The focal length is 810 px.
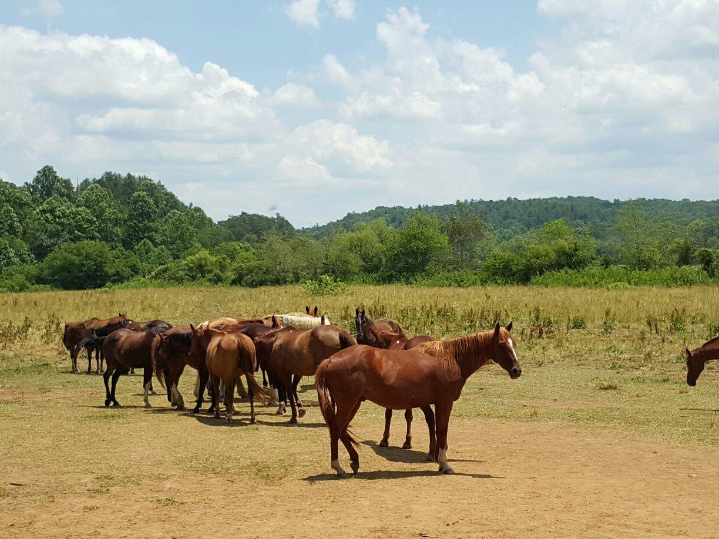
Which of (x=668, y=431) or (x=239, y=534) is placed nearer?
(x=239, y=534)

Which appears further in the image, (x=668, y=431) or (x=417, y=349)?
(x=668, y=431)

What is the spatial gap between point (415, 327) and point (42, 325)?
47.6ft

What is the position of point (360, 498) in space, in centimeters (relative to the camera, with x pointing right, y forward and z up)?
(2, 864, -244)

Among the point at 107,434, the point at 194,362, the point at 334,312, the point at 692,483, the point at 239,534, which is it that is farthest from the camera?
the point at 334,312

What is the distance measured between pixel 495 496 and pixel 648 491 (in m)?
1.75

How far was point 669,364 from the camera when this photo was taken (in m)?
20.8

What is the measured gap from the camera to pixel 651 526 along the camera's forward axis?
759 cm

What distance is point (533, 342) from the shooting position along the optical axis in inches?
980

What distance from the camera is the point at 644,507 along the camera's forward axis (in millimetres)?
8254

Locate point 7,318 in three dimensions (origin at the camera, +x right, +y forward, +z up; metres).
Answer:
(-14.41, 33.68, -2.01)

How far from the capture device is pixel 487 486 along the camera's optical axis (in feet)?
29.8

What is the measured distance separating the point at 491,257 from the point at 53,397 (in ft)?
164

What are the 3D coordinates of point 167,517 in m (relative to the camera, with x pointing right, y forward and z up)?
(-1.88, 8.01, -2.43)

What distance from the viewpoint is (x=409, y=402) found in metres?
9.96

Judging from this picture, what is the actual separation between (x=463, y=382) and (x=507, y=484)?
4.63 feet

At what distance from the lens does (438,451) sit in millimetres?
10085

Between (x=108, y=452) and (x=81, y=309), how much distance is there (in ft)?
94.0

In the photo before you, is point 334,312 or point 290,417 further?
point 334,312

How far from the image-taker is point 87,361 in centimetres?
2386

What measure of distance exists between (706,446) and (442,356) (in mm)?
4293

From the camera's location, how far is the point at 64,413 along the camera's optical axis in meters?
14.6

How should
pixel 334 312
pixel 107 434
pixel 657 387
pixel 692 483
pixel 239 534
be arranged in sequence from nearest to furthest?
pixel 239 534
pixel 692 483
pixel 107 434
pixel 657 387
pixel 334 312
